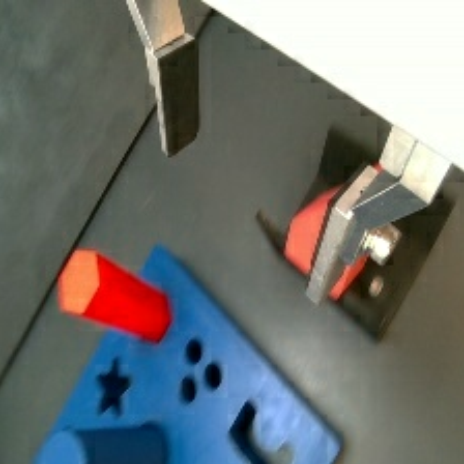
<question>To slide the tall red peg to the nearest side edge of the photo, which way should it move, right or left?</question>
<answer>left</answer>
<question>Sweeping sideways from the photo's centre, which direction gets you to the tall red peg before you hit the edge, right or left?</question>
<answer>left</answer>
